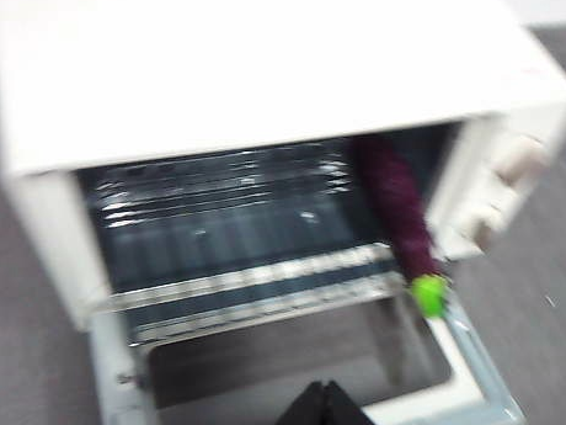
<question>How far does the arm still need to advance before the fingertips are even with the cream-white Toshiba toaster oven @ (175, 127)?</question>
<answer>21.7 cm</answer>
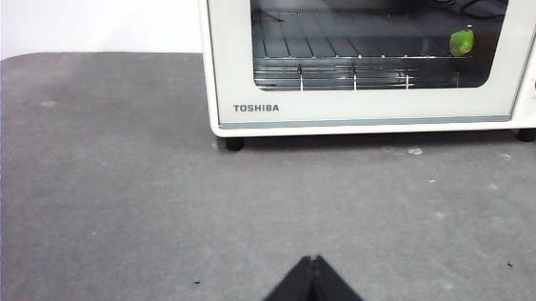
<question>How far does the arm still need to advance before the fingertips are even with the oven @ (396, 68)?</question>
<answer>30.9 cm</answer>
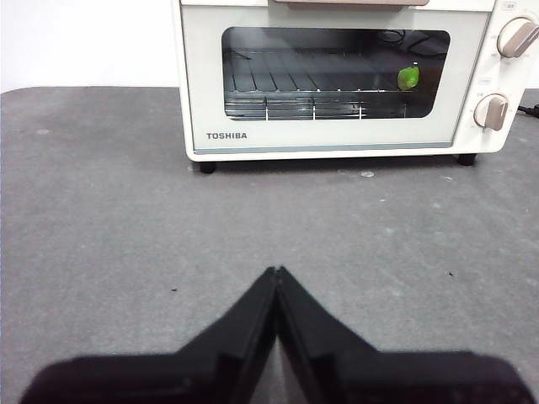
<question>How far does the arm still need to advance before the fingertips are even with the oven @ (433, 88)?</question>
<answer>31.7 cm</answer>
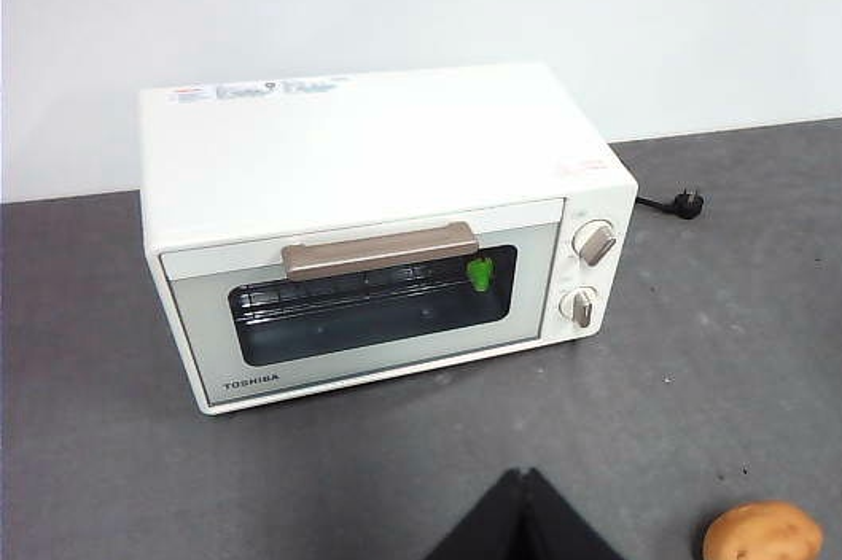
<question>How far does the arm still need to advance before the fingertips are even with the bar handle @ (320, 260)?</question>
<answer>37.4 cm</answer>
